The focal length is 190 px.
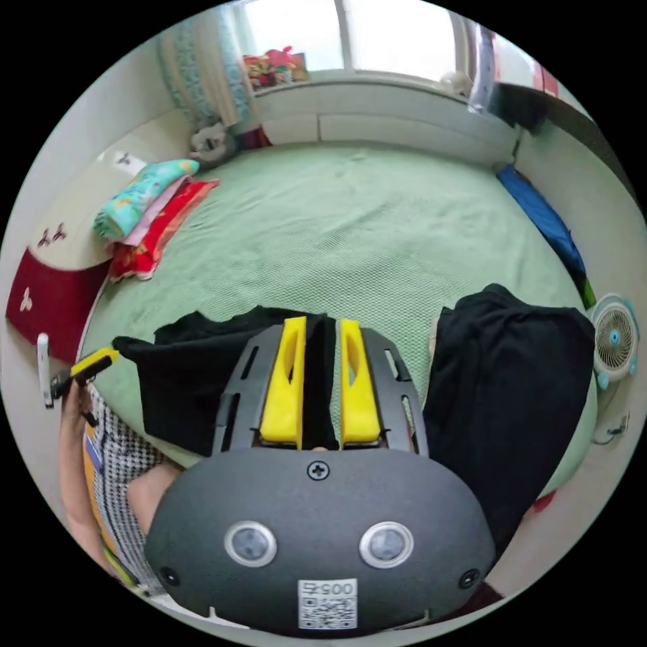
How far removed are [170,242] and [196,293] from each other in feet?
1.347

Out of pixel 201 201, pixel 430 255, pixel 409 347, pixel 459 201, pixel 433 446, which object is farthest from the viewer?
pixel 201 201

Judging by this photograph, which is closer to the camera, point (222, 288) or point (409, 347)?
point (409, 347)

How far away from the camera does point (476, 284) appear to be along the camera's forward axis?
1.112 feet

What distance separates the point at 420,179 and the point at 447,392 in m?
0.786

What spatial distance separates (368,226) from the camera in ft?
1.451

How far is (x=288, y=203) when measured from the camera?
52.3 centimetres

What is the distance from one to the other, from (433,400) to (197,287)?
0.561 meters

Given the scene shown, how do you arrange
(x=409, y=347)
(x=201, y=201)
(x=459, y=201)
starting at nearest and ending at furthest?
(x=409, y=347)
(x=459, y=201)
(x=201, y=201)

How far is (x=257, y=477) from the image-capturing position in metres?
0.041

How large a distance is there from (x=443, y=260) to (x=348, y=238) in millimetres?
233

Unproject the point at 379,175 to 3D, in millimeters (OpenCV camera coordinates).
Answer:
(205, -586, 572)

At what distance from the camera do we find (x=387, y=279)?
14.64 inches

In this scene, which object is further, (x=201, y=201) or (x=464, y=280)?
(x=201, y=201)

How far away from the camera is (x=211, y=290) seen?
0.412 meters

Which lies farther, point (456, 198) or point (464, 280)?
point (456, 198)

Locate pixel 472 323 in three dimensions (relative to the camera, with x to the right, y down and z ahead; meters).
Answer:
(0.174, -0.004, 0.183)

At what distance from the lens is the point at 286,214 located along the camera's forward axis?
0.496 meters

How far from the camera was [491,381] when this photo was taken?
0.494ft

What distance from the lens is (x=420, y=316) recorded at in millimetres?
328

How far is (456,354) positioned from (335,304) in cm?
23.2

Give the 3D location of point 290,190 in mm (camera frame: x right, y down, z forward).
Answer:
(-127, -490, 565)

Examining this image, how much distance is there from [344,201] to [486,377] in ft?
1.869
